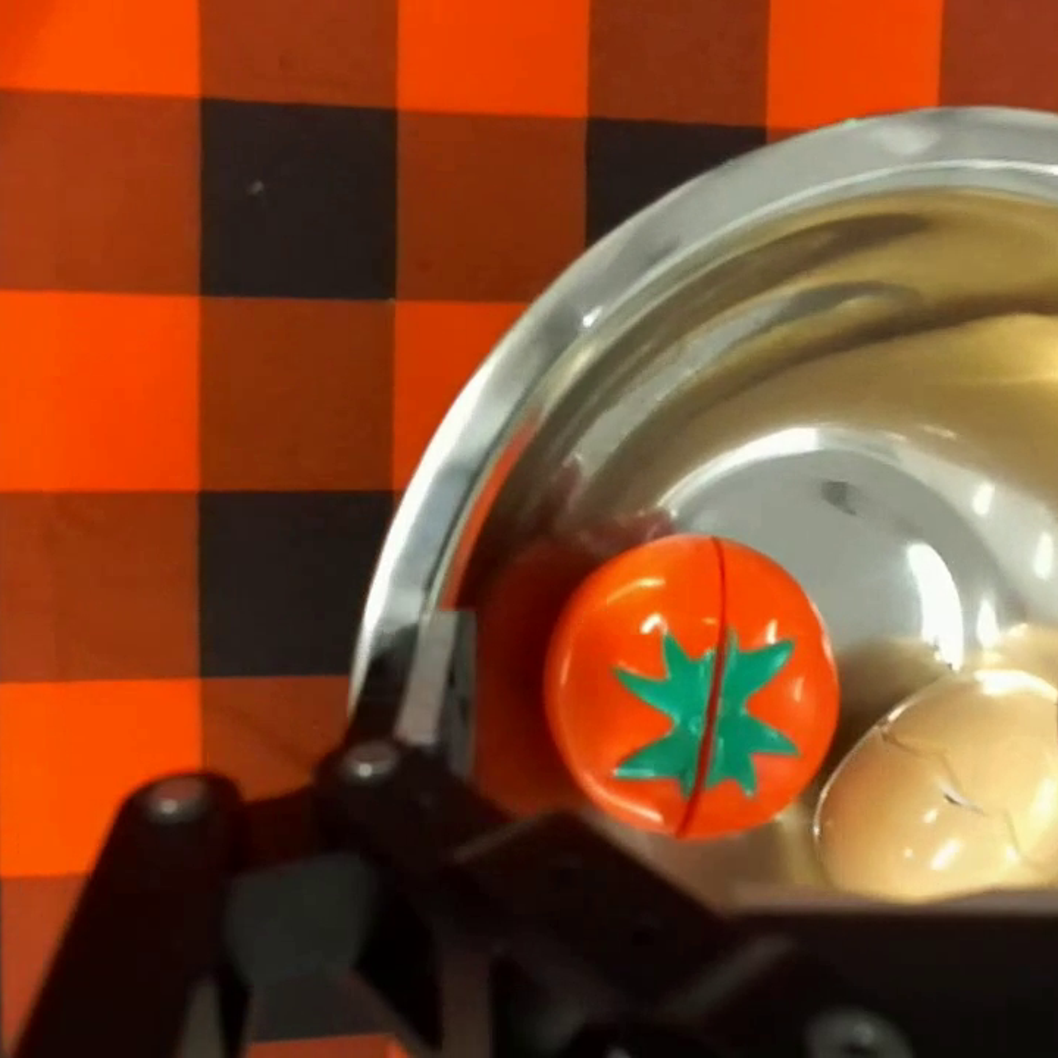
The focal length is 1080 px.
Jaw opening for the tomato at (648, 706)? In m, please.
0.056 m
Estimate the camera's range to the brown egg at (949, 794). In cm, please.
21.8 cm
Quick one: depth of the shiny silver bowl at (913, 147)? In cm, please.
16.8 cm
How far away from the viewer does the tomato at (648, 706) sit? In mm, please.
203 mm
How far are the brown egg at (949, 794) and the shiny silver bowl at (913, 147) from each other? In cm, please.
12.6 cm
